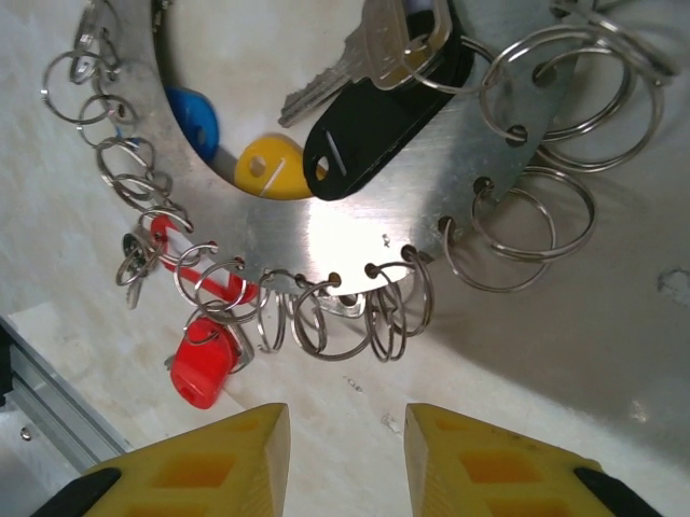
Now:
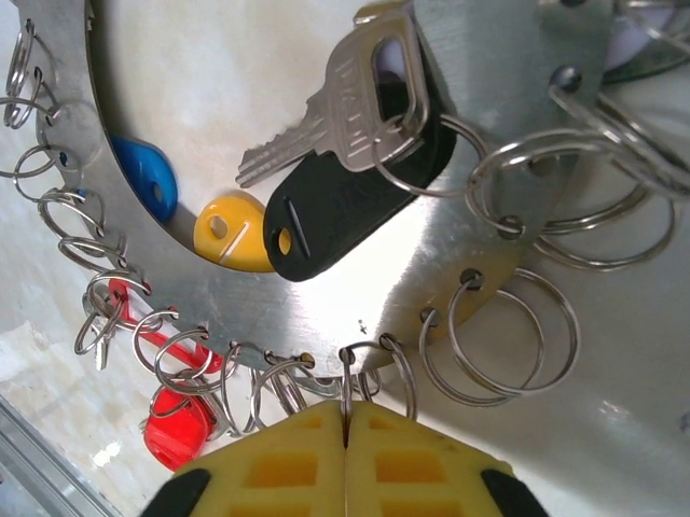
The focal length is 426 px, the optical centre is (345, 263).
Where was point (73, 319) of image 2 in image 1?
[110, 263]
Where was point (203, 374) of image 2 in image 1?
[234, 306]
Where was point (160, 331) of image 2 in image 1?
[195, 267]
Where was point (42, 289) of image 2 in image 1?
[82, 235]
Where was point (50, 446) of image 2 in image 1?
[77, 395]
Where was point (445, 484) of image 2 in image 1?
on the gripper
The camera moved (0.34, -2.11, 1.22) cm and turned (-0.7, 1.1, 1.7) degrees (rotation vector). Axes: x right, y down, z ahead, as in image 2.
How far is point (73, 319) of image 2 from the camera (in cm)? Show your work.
Match in image 1: (110, 263)
Lens distortion: small
Corrected for the turn = (110, 263) rotated by (0.7, -1.1, -1.7) degrees = (99, 265)
Parallax in y = 265 - 319 = -54 px
Pixels from centre = 265 - 263 = 2 px
Depth = (focal length * move down - pixels from centre * move ahead) / parallax = (426 * (-2.11) - 2 * 1.22) / (-54) = (-898.86 - 2.44) / (-54) = -901.3 / (-54) = 16.7 cm
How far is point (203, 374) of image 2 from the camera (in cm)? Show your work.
Match in image 1: (234, 306)
Lens distortion: small
Corrected for the turn = (234, 306) rotated by (0.7, -1.1, -1.7) degrees = (227, 304)
Parallax in y = 304 - 374 = -70 px
Pixels from centre = 304 - 263 = 41 px
Depth = (focal length * move down - pixels from centre * move ahead) / parallax = (426 * (-2.11) - 41 * 1.22) / (-70) = (-898.86 - 50.02) / (-70) = -948.88 / (-70) = 13.6 cm
